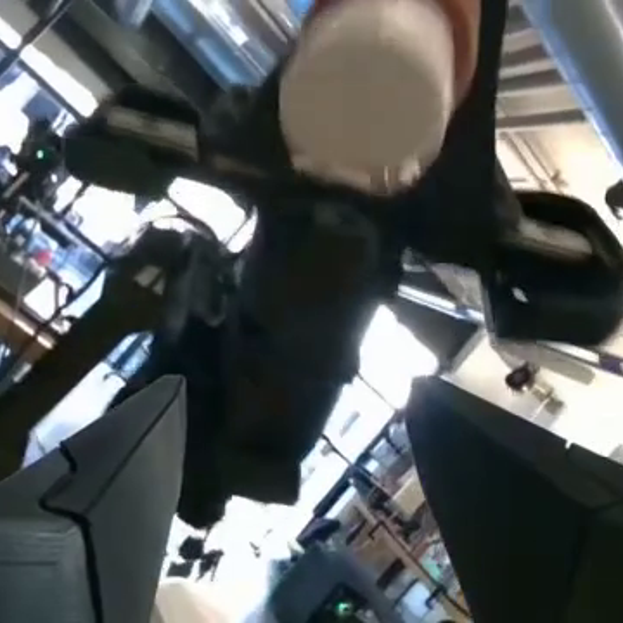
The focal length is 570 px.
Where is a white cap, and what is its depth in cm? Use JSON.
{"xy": [369, 75], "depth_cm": 8.4}
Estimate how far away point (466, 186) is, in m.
0.164
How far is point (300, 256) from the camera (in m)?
0.182
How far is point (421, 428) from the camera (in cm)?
10.5
